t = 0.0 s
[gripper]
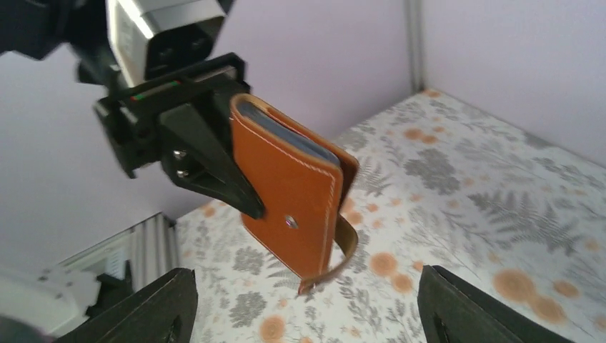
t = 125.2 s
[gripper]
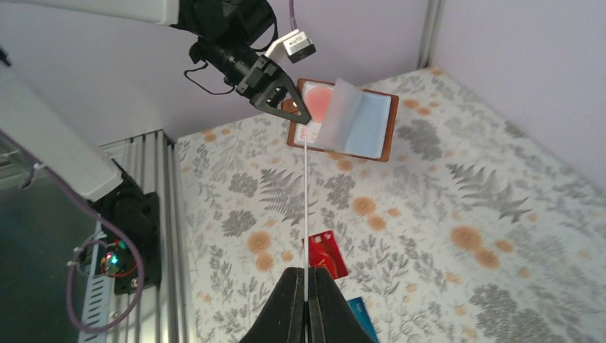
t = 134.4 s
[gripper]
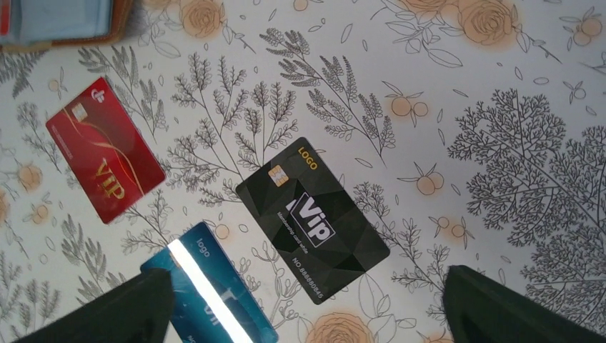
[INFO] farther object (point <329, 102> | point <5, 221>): point <5, 221>
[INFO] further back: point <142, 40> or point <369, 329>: point <142, 40>
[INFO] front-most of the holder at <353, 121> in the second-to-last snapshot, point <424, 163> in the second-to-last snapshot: the holder at <353, 121> in the second-to-last snapshot
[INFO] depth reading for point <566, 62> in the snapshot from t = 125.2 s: 51.7 centimeters
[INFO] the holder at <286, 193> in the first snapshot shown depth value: 15.4 centimeters
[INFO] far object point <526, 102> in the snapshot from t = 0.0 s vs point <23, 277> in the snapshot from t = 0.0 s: point <526, 102> in the snapshot from t = 0.0 s
